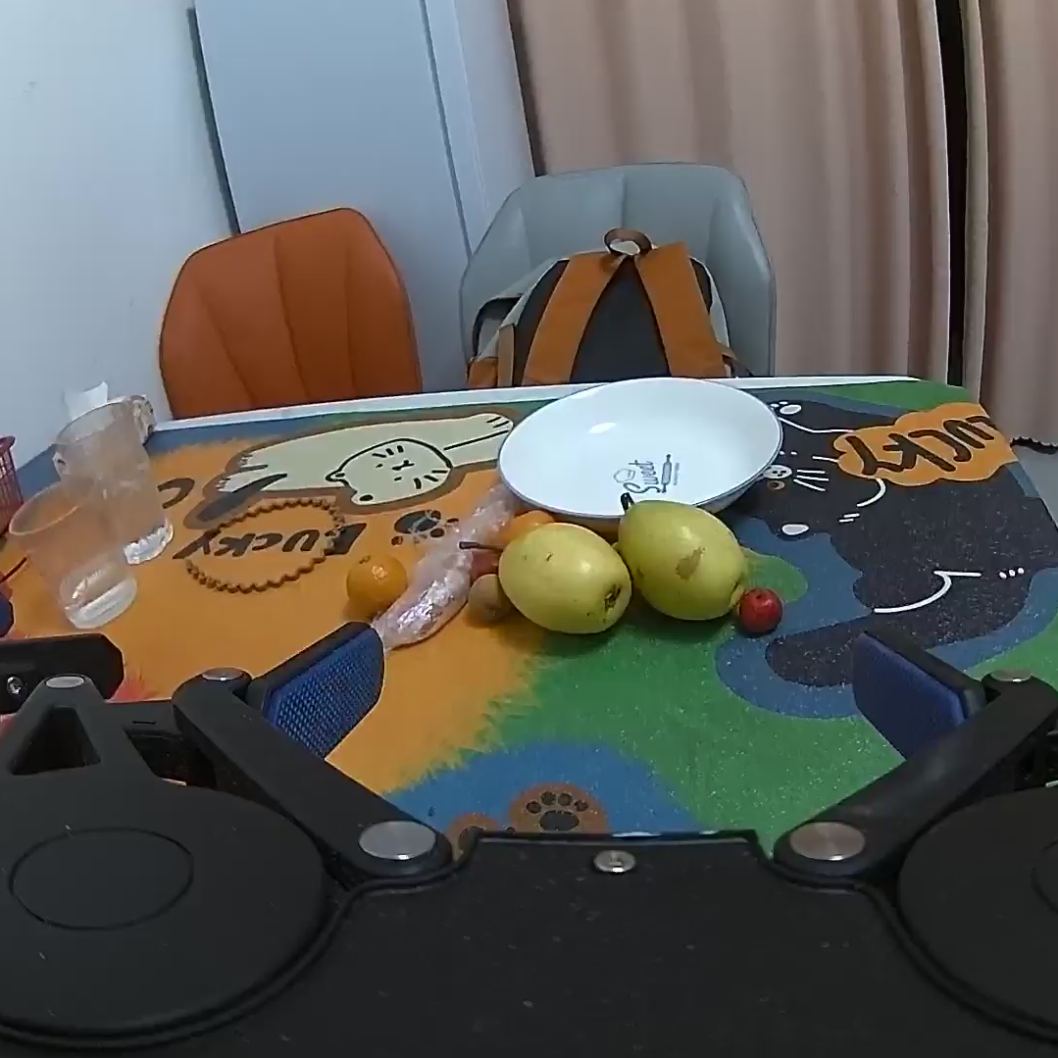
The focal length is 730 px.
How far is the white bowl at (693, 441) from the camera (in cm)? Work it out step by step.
Actual size ≈ 20.5 cm
Opposite edges: (499, 462), (781, 434)
Size in the image = √((781 − 499)² + (462 − 434)²) = 283 px
Depth = focal length × actual size / size in the image = 730 × 20.5 / 283 = 52.9 cm
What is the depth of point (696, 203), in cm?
99.8
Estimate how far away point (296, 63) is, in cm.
112.0
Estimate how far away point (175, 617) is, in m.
0.462
